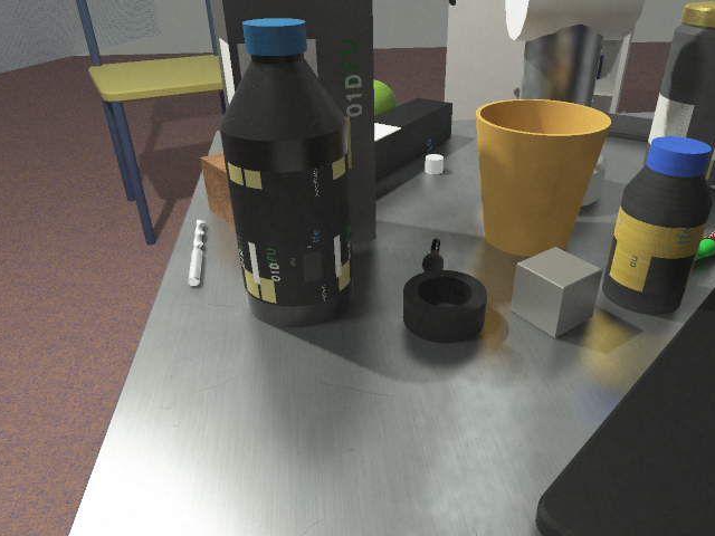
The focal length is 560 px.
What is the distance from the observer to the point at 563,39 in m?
0.41

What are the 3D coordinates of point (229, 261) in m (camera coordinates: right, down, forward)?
(-0.089, -0.004, 0.398)

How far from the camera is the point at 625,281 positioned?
326 mm

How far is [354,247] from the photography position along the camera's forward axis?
41.1 cm

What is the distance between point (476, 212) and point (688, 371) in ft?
0.73

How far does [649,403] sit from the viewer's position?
0.814 feet

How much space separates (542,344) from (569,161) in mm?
120

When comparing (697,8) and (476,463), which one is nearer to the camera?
(476,463)

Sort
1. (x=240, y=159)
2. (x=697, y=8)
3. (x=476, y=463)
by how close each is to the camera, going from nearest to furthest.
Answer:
(x=476, y=463) < (x=240, y=159) < (x=697, y=8)

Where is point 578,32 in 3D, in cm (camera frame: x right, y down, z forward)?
(16.1, -17.2, 40.0)

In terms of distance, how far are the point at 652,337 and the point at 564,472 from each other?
0.427 feet

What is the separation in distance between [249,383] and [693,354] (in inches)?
8.93

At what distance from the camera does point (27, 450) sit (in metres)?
1.07

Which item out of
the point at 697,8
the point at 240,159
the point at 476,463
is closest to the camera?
the point at 476,463

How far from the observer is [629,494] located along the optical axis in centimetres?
20.8

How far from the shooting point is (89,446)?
1.07m

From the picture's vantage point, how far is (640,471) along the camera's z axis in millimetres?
217

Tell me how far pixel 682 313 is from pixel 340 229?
21.2 centimetres

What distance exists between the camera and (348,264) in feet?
1.08

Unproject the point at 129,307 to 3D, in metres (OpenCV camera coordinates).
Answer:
(-0.580, 0.101, 1.469)

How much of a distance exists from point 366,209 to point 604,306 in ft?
0.57
